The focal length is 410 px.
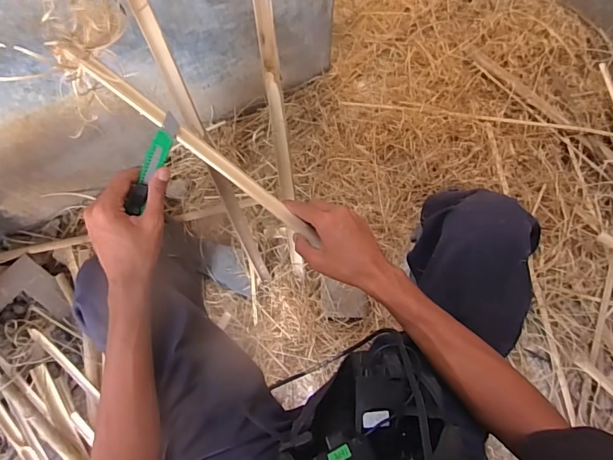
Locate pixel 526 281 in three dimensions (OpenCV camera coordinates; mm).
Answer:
(270, 64, 508)

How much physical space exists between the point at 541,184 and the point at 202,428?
928mm

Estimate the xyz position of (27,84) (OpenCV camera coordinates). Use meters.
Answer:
(-0.490, -0.256, 0.728)

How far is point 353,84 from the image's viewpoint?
1164mm

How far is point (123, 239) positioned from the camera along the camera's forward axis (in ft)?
1.547

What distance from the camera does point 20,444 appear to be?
0.895 m

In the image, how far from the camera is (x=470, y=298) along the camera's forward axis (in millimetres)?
514

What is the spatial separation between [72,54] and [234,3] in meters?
0.446

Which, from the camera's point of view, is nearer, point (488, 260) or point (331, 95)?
point (488, 260)

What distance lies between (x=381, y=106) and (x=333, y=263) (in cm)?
70.5

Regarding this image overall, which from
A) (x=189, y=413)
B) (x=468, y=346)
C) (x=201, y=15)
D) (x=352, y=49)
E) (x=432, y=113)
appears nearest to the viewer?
(x=468, y=346)

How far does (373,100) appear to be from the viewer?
1.123 meters

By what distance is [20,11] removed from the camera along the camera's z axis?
0.612 m

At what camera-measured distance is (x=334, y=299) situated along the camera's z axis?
94.4 centimetres

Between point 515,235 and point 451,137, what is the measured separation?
602 millimetres

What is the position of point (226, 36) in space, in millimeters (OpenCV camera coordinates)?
(-167, -405, 866)

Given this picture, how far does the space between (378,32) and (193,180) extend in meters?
0.675

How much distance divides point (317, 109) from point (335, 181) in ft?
0.766

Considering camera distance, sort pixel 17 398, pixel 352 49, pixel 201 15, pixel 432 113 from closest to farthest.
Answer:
pixel 201 15, pixel 17 398, pixel 432 113, pixel 352 49

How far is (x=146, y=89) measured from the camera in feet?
2.908

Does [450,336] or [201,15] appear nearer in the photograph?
[450,336]

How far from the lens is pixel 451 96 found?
108.3cm

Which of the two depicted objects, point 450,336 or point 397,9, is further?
point 397,9
